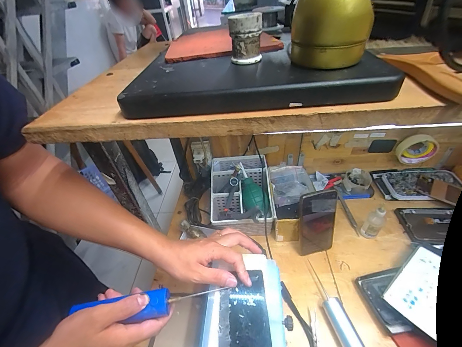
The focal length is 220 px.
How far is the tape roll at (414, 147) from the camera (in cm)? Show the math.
Edge pixels: (395, 155), (438, 143)
True size ~ 11.9 cm
Size in pixels = sqrt((438 - 395)**2 + (155 - 143)**2) = 45 px
Depth = focal length * true size / size in pixels = 220 * 11.9 / 45 = 58.2 cm
